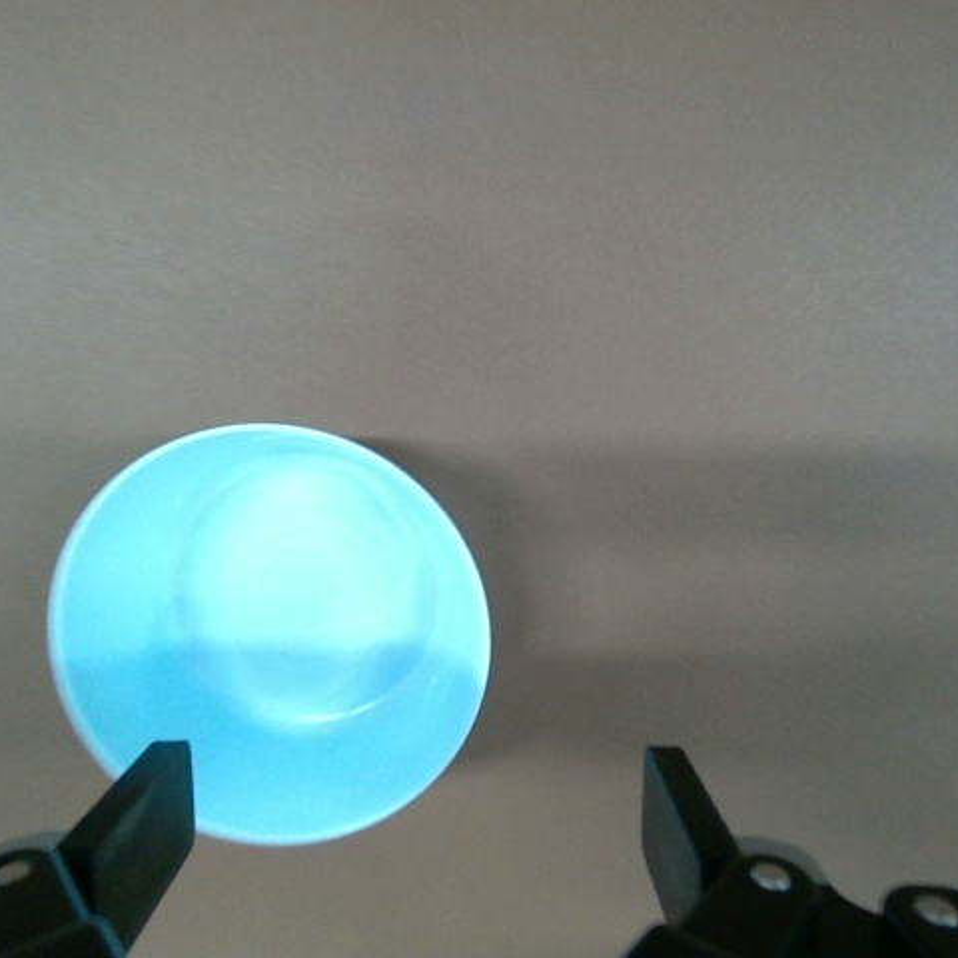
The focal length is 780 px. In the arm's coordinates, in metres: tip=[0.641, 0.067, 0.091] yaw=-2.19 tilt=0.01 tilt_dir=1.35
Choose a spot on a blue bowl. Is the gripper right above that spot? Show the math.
Blue bowl: at (268, 631)
Spot straight below the gripper: (442, 643)
Error right in the image: about -0.057 m
Error up in the image: about 0.000 m
Image right, in the arm's axes = (cos(yaw), sin(yaw)) = (cos(-2.19), sin(-2.19)) = (-0.580, -0.814)
Image up, in the arm's axes = (-sin(yaw), cos(yaw)) = (0.814, -0.580)
Move = error right * image right + error up * image up = -0.057 * (-0.580, -0.814) + 0.000 * (0.814, -0.580) = (0.033, 0.046) m
Goal = tip + move = (0.641, 0.067) + (0.033, 0.046) = (0.674, 0.113) m
Distance to move = sqrt(0.033^2 + 0.046^2) = 0.057 m
Lined up (within 0.02 m)? 0.057 >= 0.02, so no
